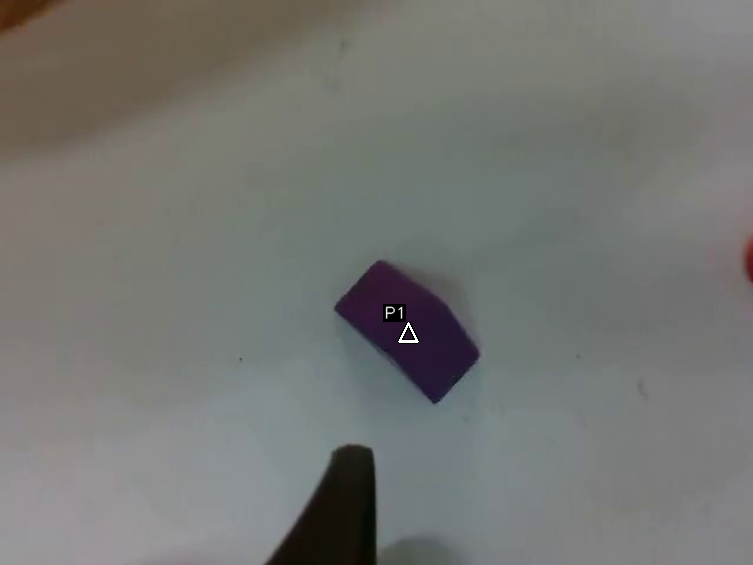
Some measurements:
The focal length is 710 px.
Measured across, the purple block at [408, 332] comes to 31 mm.
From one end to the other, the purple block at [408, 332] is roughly 60 mm.
